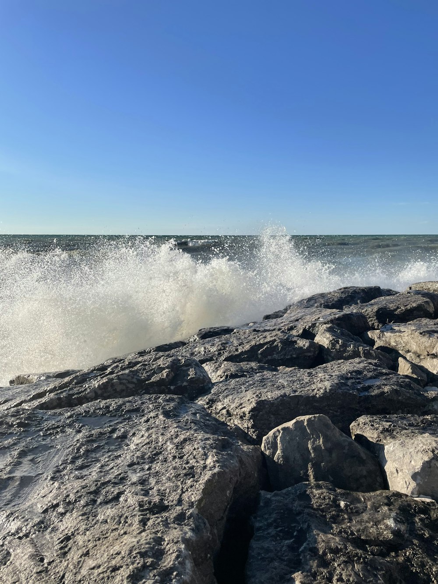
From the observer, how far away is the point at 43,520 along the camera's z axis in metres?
1.72

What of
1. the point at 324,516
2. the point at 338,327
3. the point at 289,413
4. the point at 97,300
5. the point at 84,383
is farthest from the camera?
the point at 97,300

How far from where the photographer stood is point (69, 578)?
1.41 metres

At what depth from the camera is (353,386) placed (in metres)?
2.98

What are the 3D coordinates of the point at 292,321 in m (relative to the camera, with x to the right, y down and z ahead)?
(0.92, 0.37, 5.13)

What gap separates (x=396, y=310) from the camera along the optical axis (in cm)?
522

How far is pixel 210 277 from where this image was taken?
9297mm

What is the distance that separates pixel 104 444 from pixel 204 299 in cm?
650

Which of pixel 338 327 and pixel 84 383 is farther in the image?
pixel 338 327

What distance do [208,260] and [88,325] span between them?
13.8 meters

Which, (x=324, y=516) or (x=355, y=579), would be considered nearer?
(x=355, y=579)

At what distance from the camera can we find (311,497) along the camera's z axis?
78.7 inches

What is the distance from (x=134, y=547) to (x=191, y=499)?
0.36 metres

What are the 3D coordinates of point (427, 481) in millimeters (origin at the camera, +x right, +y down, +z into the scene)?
(1008, 918, 1991)

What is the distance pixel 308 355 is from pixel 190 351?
1.28m

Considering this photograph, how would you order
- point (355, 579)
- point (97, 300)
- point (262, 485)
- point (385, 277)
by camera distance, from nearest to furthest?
point (355, 579) < point (262, 485) < point (97, 300) < point (385, 277)

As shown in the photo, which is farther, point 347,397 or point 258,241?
point 258,241

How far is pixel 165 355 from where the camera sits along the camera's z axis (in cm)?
379

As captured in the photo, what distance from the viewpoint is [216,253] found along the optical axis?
86.6 ft

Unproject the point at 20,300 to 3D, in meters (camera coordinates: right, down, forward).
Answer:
(-3.95, 0.17, 8.19)

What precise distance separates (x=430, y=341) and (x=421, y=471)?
2233 mm

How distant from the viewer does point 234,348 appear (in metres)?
4.32

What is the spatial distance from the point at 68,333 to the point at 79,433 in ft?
17.0
